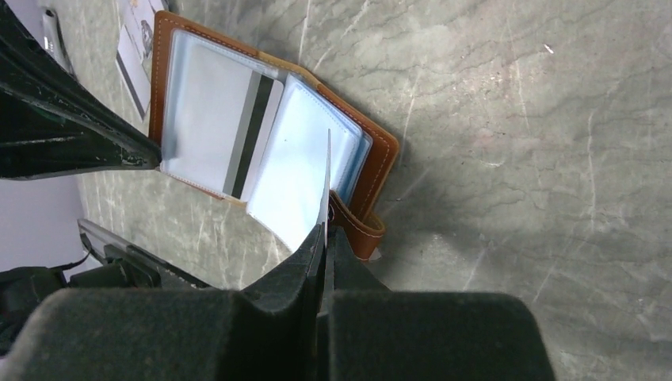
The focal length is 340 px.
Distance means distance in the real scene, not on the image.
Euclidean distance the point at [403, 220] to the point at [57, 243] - 754 millimetres
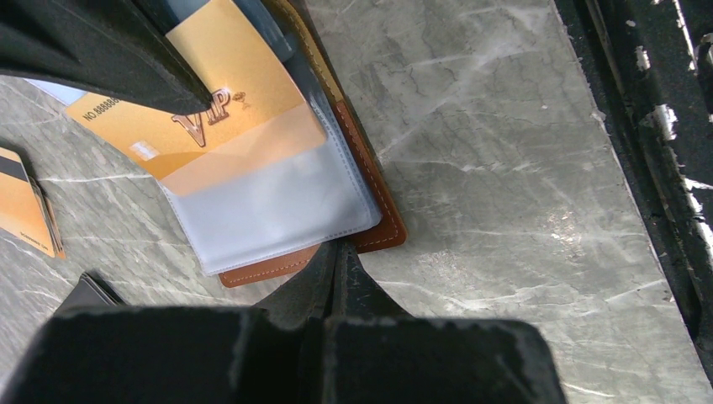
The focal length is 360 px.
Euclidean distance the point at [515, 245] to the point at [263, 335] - 110 millimetres
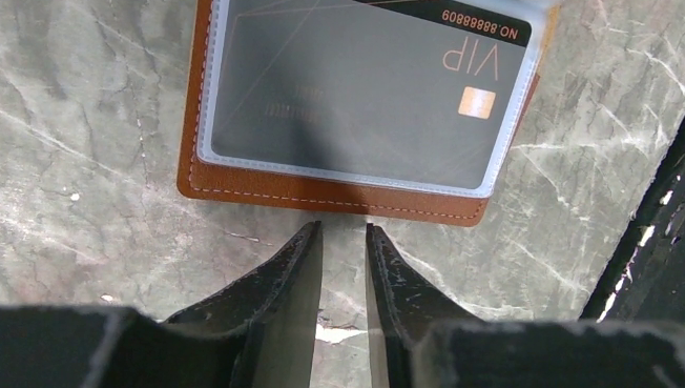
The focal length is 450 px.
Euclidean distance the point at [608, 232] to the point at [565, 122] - 60 millimetres
